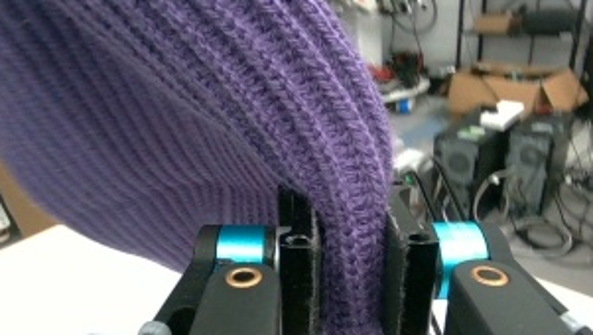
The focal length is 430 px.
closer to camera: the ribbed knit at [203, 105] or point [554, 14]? the ribbed knit at [203, 105]
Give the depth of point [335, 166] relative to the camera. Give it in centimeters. 8.5cm
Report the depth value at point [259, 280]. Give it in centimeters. 6.8cm
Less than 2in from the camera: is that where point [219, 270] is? no
